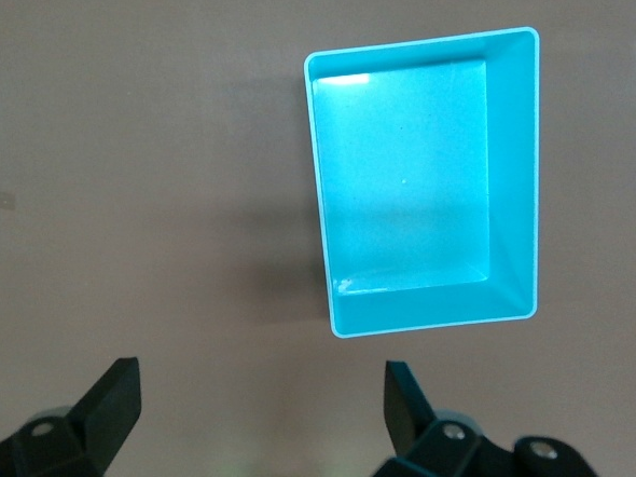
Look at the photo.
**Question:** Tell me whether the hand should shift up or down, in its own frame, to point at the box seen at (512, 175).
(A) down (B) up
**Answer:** B

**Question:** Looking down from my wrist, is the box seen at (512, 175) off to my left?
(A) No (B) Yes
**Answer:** A

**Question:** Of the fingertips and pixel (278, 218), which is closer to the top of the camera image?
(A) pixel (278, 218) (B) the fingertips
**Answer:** A

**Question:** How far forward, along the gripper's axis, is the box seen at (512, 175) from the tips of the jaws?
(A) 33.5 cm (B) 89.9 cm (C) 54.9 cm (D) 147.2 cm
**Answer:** A

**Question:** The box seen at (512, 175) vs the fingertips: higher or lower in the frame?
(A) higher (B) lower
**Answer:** A

